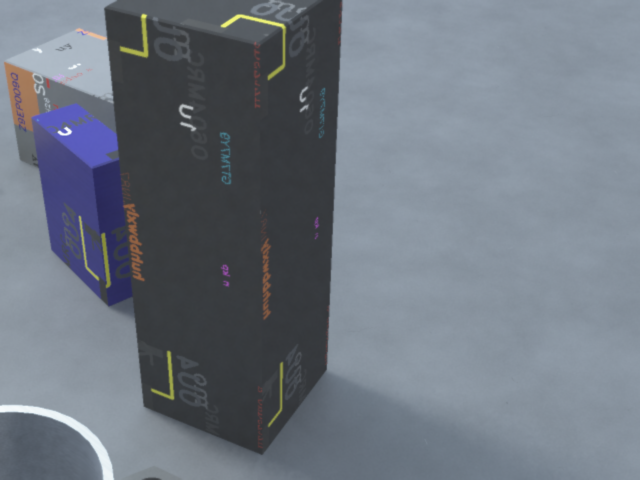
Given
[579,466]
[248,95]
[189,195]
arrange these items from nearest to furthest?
1. [248,95]
2. [189,195]
3. [579,466]

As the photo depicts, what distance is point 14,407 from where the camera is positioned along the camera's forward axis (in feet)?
1.140

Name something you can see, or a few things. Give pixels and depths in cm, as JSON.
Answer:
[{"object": "box", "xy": [84, 199], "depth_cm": 51.5}]

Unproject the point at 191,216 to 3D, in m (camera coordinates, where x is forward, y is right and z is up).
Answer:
(0.400, -0.051, 0.009)

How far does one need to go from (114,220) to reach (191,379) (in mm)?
108

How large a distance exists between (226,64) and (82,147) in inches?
6.98

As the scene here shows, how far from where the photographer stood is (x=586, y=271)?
0.582 metres

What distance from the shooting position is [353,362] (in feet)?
1.679

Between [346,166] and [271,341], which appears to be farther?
[346,166]

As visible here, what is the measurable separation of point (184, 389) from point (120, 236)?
0.104 m

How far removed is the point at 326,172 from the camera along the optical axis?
431 mm

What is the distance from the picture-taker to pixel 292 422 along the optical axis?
47.6 cm

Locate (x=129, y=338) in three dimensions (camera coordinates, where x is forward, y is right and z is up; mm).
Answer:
(522, -99, -51)

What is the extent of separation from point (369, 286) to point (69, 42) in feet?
0.845

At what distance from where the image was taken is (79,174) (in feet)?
1.667

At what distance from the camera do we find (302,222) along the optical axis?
16.62 inches

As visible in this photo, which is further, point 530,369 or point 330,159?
point 530,369

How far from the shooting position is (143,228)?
16.41 inches
